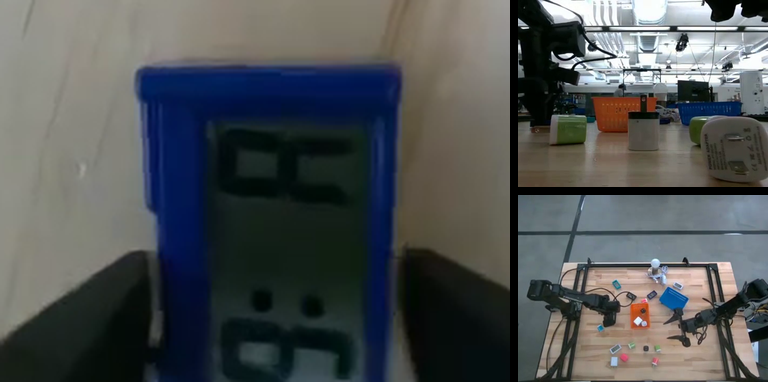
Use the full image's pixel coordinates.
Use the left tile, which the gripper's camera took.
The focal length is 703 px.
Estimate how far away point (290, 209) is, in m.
0.09
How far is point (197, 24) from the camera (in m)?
0.10
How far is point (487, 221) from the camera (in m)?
0.10
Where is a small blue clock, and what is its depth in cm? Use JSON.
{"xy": [273, 277], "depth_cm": 9.3}
